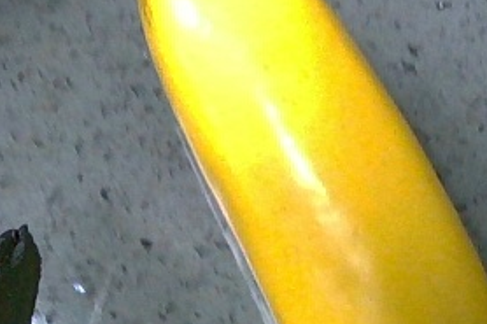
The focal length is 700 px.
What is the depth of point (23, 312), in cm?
10.0
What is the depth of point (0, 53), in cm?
15.8
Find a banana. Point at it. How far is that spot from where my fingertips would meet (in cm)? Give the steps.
Where the fingertips would meet: at (297, 242), depth ≈ 10.0 cm
Banana: at (324, 186), depth ≈ 11.5 cm
Ahead = object depth - fingertip depth = 11.5 - 10.0 = 1.5 cm
Right of the fingertips ≈ 0.6 cm
Down from the fingertips ≈ -0.6 cm
Total distance = √(ahead² + right² + down²) = √(1.5² + 0.6² + (-0.6)²) = 1.7 cm
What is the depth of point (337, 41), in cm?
12.7
